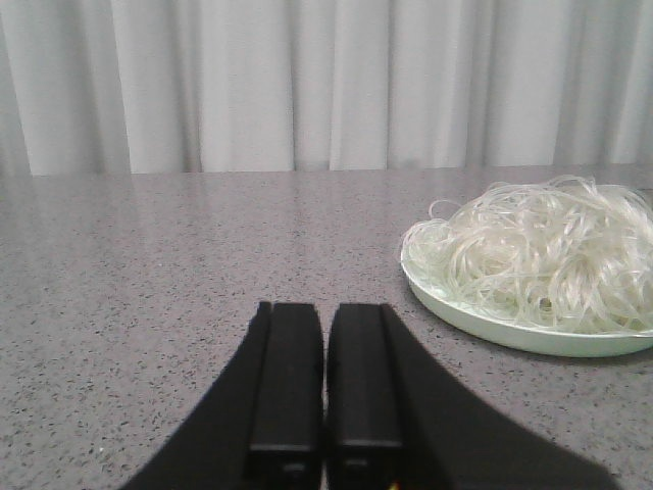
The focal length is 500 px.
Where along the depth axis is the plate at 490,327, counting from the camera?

27.7 centimeters

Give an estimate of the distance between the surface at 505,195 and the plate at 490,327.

10.0 centimeters

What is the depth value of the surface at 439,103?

69.8 centimeters

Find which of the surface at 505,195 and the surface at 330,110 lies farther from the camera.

The surface at 330,110

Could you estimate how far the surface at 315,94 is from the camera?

70.1 centimeters

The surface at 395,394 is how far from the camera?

8.5 centimeters

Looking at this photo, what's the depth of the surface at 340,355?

9.6 centimeters

